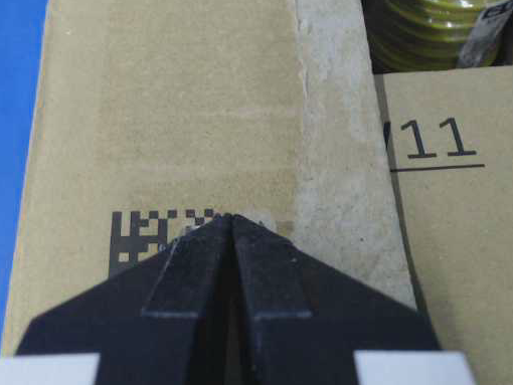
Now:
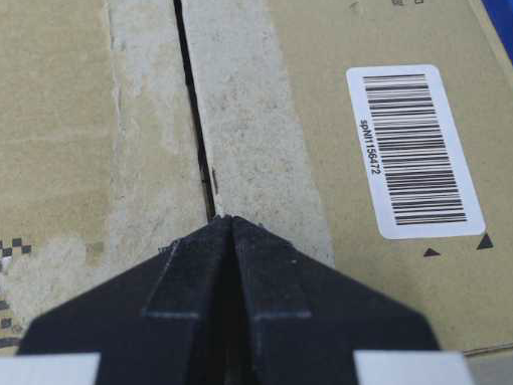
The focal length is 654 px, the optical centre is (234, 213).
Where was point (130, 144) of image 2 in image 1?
[317, 127]
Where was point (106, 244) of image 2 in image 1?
[295, 224]
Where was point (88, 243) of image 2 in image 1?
[278, 221]
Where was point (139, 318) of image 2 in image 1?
on the gripper
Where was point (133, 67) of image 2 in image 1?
[319, 51]
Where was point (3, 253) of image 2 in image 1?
[196, 222]
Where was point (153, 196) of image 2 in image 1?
[341, 181]
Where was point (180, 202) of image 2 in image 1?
[369, 190]
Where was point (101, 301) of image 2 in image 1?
on the gripper
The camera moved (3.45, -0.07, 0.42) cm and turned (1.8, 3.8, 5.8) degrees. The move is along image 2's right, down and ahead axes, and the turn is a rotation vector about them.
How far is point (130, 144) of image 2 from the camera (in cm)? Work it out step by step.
In image 1: (317, 127)
Lens distortion: small
With the camera's turn undone = (317, 127) rotated by (-1.8, -3.8, -5.8) degrees = (265, 143)
Shift in x = 265 - 130 = 135 px
Pixels from centre = 265 - 234 = 31 px
Depth = (focal length · move right - pixels from centre · move ahead) / shift = (654 · 3.45 - 31 · 0.42) / 135 = (2256.3 - 13.02) / 135 = 2243.28 / 135 = 16.6 cm
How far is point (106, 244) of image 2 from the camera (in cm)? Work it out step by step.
In image 1: (295, 224)
Lens distortion: small
With the camera's turn undone = (295, 224) rotated by (-1.8, -3.8, -5.8) degrees = (253, 240)
Shift in x = 253 - 106 = 147 px
Pixels from centre = 253 - 234 = 19 px
Depth = (focal length · move right - pixels from centre · move ahead) / shift = (654 · 3.45 - 19 · 0.42) / 147 = (2256.3 - 7.98) / 147 = 2248.32 / 147 = 15.3 cm
